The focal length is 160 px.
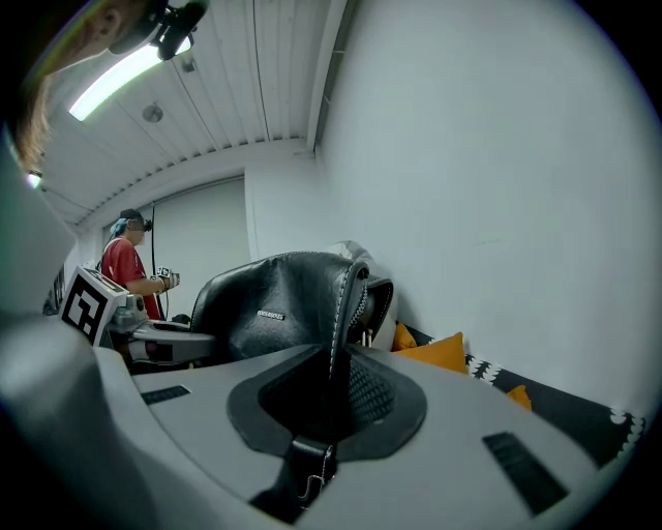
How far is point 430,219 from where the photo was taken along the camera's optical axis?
0.518 metres

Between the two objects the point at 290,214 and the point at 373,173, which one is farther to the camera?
the point at 290,214

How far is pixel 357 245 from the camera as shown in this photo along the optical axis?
2.616 feet

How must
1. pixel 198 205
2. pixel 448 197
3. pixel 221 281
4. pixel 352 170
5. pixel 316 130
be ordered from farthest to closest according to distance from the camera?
1. pixel 198 205
2. pixel 316 130
3. pixel 352 170
4. pixel 448 197
5. pixel 221 281

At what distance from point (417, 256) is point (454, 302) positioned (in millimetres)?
244

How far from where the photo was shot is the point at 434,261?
0.532m

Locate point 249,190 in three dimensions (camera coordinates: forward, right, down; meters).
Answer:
(1.804, -1.084, -0.987)

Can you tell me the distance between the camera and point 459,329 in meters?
0.439

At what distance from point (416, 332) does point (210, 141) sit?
9.749 feet

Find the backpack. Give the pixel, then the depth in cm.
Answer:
(264,305), 13.4 cm

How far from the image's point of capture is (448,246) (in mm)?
464

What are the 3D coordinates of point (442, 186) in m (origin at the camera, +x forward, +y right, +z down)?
(0.436, 0.374, -0.270)

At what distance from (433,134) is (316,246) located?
1.646 meters

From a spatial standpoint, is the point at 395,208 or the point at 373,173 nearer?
the point at 395,208

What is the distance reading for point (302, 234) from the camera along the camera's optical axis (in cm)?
190.2

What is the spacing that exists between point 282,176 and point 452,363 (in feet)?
7.809

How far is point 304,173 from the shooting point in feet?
6.411

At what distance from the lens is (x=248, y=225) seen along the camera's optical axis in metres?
1.802
